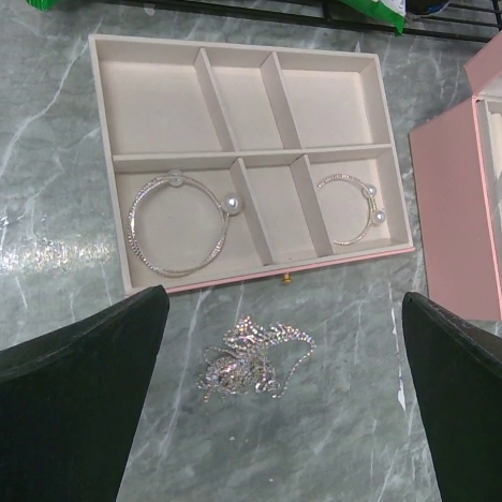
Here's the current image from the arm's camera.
> What's the forward offset of the pink box at 458,154 from the fingertips along the tool axis? A rough figure will do.
19 centimeters.
> What's the forward offset of the pearl at 232,204 from the fingertips along the tool axis? A rough figure will do.
13 centimeters.
> lateral offset of the pearl at 232,204 from the gripper fingers? A rough figure will do.
Left by 4 centimeters.
> Tell me the sideways offset of the pink box at 458,154 relative to the end effector. A rough figure will do.
Right by 13 centimeters.
